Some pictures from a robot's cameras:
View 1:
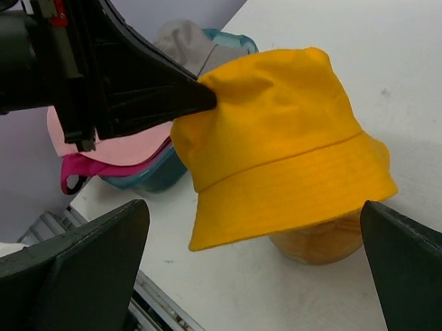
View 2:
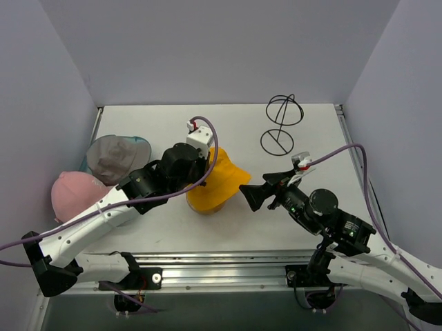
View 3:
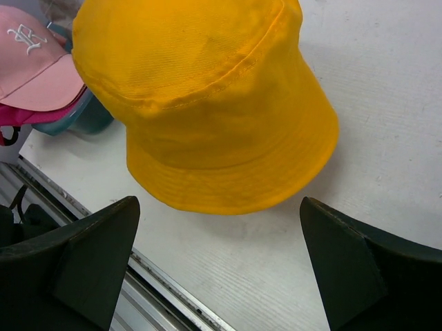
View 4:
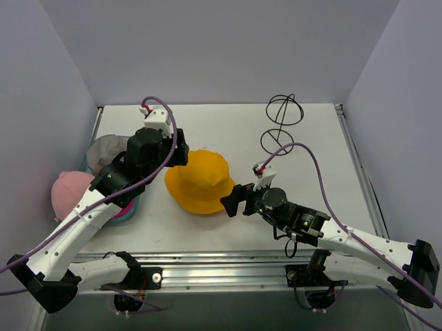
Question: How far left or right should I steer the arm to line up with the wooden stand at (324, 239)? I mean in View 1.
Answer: right 0.089 meters

